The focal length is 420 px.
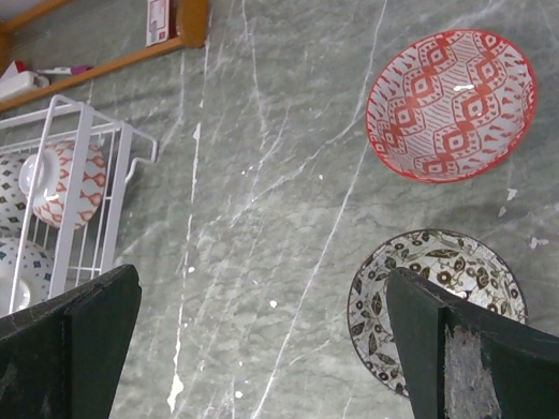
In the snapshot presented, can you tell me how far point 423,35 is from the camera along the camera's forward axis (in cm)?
39.1

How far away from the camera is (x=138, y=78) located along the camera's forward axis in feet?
1.922

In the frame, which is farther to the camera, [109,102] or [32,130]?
[32,130]

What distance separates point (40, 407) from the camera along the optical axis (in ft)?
0.274

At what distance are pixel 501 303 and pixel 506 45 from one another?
0.180 metres

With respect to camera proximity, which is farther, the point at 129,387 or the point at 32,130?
the point at 32,130

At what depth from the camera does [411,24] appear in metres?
0.400

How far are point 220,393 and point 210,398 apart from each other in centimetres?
1.3

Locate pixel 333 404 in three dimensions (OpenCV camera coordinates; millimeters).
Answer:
(46, 168, 356)

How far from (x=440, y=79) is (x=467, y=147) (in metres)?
0.061

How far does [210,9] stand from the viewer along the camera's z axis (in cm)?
54.3

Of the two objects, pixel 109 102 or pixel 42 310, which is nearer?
pixel 42 310

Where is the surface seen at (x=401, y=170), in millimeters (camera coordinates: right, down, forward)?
(91, -29, 317)

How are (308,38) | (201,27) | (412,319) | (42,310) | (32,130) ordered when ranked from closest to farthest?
(42,310) < (412,319) < (308,38) < (201,27) < (32,130)

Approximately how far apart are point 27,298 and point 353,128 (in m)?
0.389

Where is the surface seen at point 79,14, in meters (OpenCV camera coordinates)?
(-0.330, -0.322, 0.699)

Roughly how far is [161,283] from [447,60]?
36.9 centimetres

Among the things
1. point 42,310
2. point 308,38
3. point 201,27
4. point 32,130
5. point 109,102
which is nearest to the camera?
point 42,310

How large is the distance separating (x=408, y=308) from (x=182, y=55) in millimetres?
509

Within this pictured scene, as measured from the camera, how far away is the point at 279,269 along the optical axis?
1.351ft

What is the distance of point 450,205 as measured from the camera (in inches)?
13.65

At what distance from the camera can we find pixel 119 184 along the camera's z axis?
1.581 ft

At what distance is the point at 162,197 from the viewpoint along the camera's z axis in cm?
51.3
